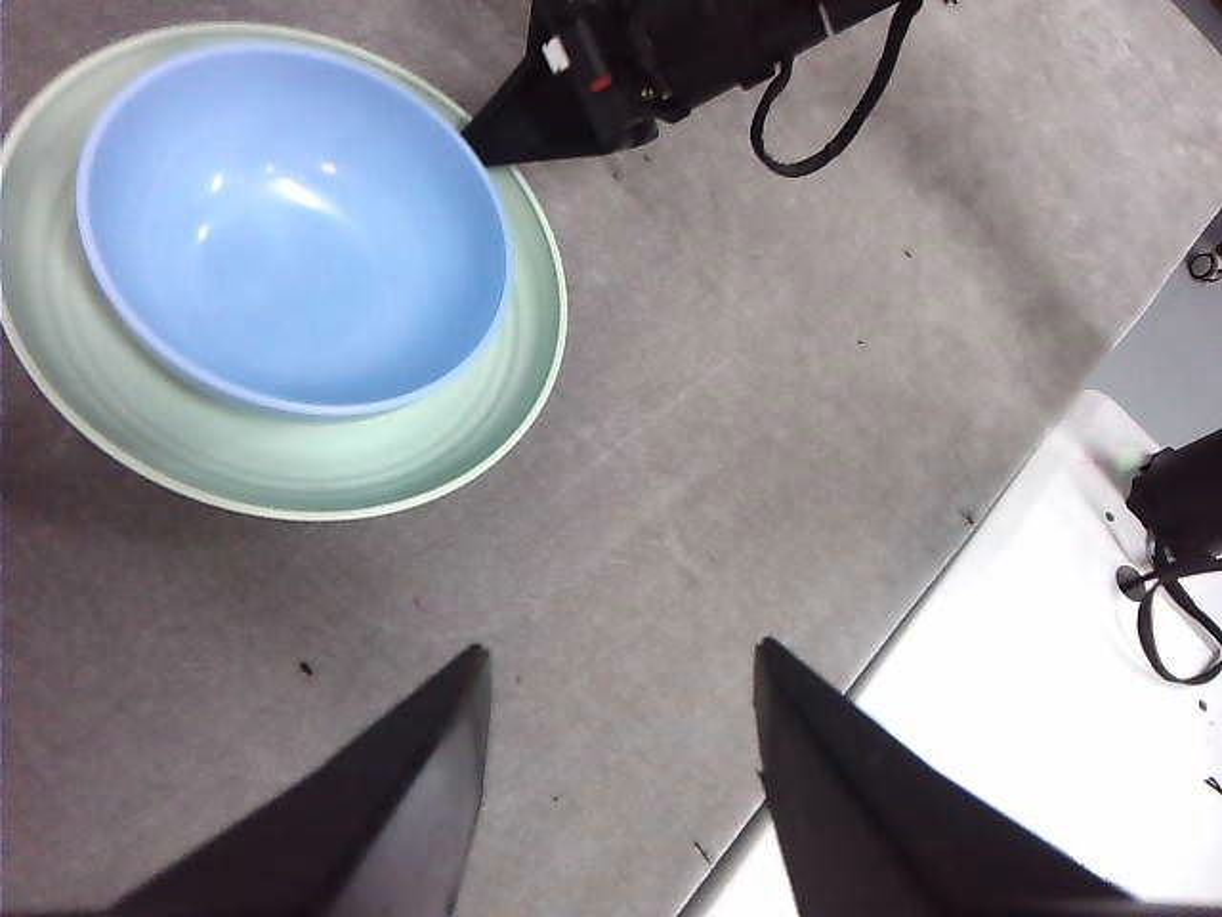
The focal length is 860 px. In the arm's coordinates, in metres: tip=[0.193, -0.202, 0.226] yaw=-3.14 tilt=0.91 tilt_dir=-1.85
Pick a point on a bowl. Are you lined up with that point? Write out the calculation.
Bowl: pixel (287, 222)
Spot straight below the gripper: (429, 827)
Error right in the image ~ -0.082 m
Error up in the image ~ 0.212 m
Image right, in the arm's axes = (cos(yaw), sin(yaw)) = (cos(-3.14), sin(-3.14)) = (-1.000, -0.002)
Image up, in the arm's axes = (-sin(yaw), cos(yaw)) = (0.002, -1.000)
Move = error right * image right + error up * image up = -0.082 * (-1.000, -0.002) + 0.212 * (0.002, -1.000) = (0.082, -0.212) m
New position = tip + move = (0.193, -0.202) + (0.082, -0.212) = (0.275, -0.414) m
Length of the move = sqrt(0.082**2 + (-0.212)**2) = 0.227 m
Lined up (within 0.02 m)? 0.227 >= 0.02, so no
